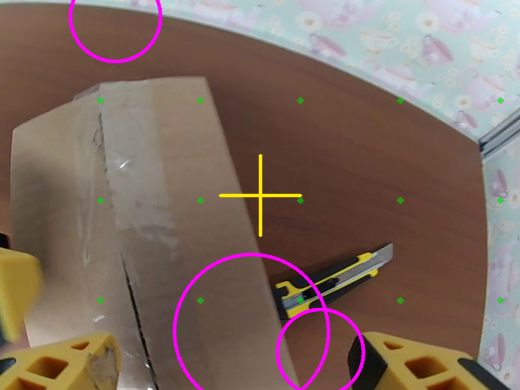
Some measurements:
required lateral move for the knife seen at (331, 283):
right
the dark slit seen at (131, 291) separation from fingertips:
73 millimeters
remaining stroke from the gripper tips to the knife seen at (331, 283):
176 millimeters
